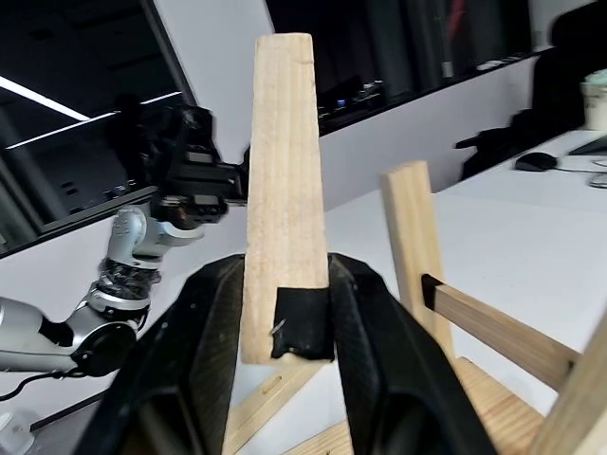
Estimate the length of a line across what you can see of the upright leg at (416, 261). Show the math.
Actual span: about 3.9 cm
Opposite edges: (394, 265), (440, 258)
Apparent span = sqrt((440 - 394)^2 + (265 - 258)^2) = 47 px
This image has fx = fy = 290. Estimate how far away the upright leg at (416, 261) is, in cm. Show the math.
Depth = focal length * actual span / apparent span = 290 * 3.9 / 47 = 24.1 cm
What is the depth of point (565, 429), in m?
0.145
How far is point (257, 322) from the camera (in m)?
0.088
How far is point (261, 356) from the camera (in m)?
0.085
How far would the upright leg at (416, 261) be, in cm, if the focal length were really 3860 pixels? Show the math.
Depth = focal length * actual span / apparent span = 3860 * 3.9 / 47 = 320.3 cm
